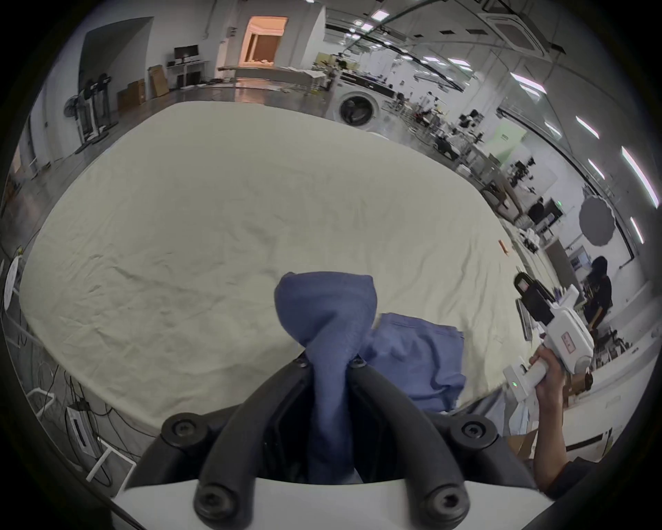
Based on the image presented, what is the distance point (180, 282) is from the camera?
0.762 feet

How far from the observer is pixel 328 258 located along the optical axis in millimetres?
344

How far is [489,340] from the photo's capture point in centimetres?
36.8

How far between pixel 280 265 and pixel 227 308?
109mm

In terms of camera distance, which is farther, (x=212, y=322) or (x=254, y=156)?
(x=254, y=156)

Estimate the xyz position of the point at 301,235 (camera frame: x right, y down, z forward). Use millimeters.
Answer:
(-54, -54, 351)

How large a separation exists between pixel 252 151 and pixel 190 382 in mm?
543

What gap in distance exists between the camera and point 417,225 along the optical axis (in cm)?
49.4

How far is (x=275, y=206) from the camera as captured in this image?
1.213 feet

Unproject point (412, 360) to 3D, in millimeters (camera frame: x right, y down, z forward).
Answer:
(126, 149, 265)

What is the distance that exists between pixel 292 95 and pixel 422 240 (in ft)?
15.872

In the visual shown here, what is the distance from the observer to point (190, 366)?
18.4 centimetres

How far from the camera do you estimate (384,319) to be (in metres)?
0.302

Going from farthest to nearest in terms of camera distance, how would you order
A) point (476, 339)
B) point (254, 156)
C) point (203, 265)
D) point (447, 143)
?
point (447, 143)
point (254, 156)
point (476, 339)
point (203, 265)

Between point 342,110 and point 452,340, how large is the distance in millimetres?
2197

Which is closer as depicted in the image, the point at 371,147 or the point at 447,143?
the point at 371,147

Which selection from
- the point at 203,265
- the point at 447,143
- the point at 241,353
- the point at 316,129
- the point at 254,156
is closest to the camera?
the point at 241,353

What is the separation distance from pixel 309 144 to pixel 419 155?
703 mm

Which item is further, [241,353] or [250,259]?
[250,259]

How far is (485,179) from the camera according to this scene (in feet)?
13.204

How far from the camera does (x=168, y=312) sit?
8.07 inches

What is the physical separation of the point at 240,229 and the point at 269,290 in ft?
0.415

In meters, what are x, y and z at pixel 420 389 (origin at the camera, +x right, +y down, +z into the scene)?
(0.134, 0.187, 0.236)
